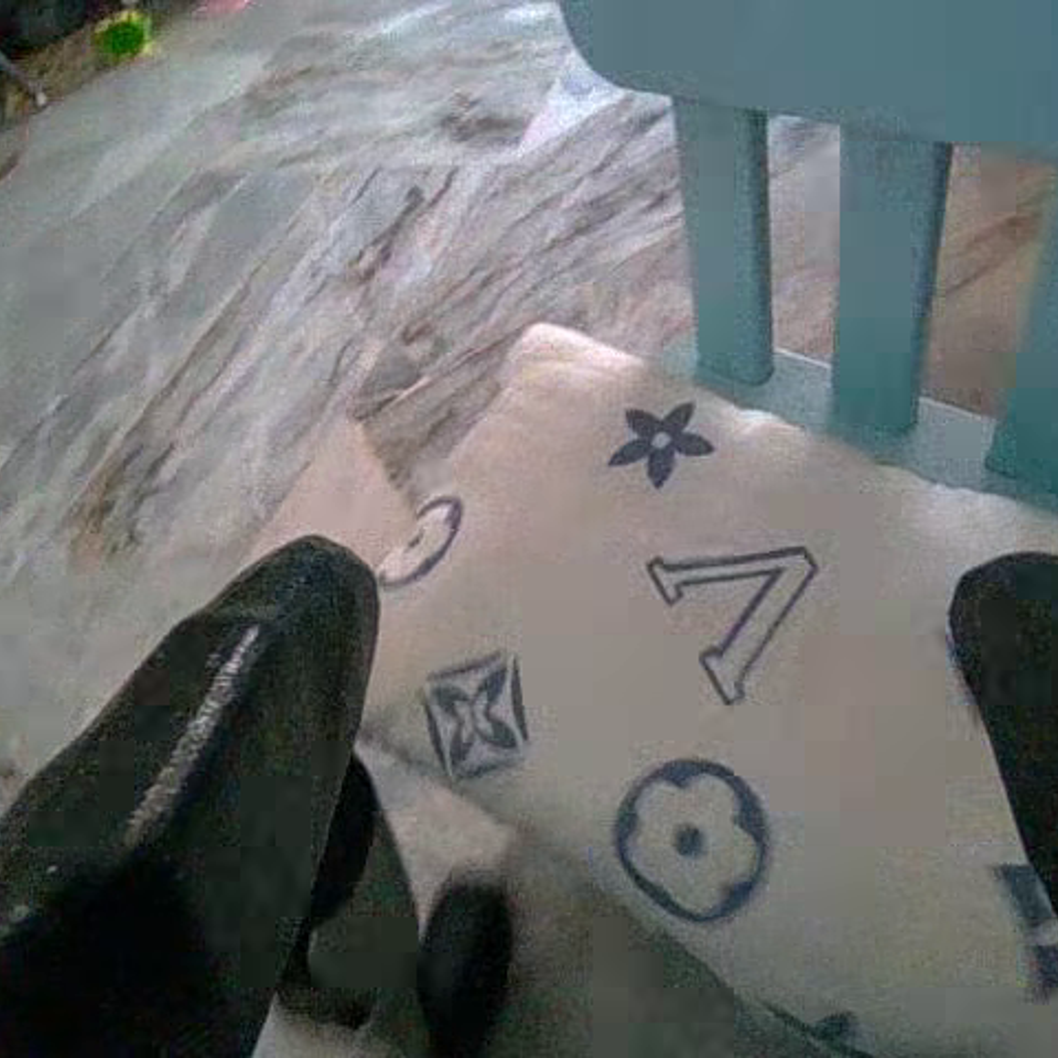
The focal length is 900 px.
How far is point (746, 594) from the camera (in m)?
0.36
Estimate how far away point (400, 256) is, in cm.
120.3
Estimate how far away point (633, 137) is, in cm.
120.5
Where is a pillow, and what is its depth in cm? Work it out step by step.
Location: (664, 644)
Edges: (698, 955), (900, 471)
Apparent size = sqrt((900 - 698)^2 + (955 - 471)^2) = 524 px
Real size: about 21.0 cm
Distance from the camera = focal length * real size / apparent size = 900 * 21.0 / 524 = 36.1 cm
